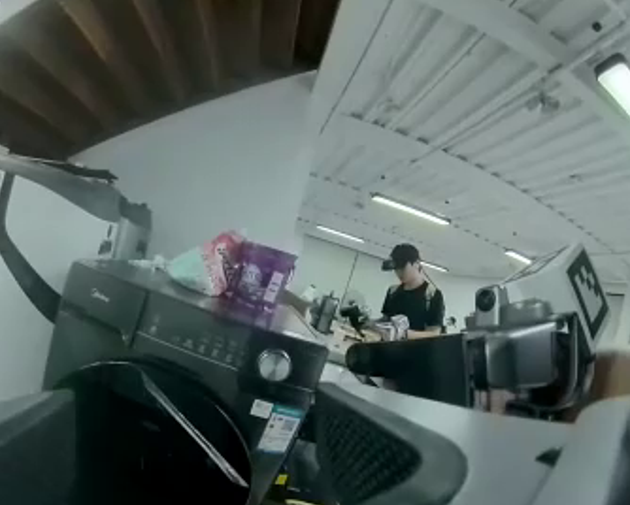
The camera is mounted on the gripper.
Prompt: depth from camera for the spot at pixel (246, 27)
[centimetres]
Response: 138.0

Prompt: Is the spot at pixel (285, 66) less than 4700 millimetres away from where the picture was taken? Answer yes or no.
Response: Yes.

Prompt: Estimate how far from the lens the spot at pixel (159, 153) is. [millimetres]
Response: 1744

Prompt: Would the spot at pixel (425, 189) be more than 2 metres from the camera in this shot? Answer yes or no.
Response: Yes.

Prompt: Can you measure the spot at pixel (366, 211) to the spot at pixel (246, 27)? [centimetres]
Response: 398.7

